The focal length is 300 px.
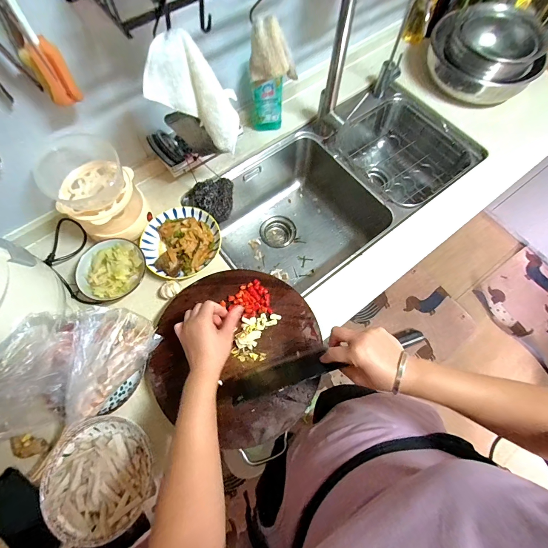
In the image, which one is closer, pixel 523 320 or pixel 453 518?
pixel 453 518

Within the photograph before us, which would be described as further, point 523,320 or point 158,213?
point 523,320

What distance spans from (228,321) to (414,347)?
112.7 centimetres

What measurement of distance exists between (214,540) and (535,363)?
5.079 ft

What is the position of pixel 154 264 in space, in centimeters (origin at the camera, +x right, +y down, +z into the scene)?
(-25.8, -2.0, 63.8)

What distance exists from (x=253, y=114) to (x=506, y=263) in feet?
4.702

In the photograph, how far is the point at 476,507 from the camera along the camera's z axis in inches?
8.94

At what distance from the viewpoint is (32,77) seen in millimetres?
452

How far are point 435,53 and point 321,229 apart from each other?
581 mm

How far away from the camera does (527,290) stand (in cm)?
141.7

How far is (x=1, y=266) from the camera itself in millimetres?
463

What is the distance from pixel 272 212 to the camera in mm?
956

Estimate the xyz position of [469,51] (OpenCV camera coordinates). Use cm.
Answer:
(51.7, -59.0, 78.2)

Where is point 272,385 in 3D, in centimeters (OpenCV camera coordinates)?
(-0.4, 21.8, 57.9)

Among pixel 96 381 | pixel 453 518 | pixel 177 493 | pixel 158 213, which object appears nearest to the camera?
pixel 453 518

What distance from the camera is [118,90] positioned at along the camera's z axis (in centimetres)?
57.2

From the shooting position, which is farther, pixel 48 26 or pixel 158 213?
pixel 158 213

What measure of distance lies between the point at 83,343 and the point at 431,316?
1.388m

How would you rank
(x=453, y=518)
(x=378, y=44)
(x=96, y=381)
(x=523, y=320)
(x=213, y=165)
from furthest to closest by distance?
(x=523, y=320)
(x=378, y=44)
(x=213, y=165)
(x=96, y=381)
(x=453, y=518)

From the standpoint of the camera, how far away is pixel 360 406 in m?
0.507

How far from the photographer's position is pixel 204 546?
31.6 centimetres

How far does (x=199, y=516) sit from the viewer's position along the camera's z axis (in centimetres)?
33.4

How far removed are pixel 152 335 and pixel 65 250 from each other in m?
0.314
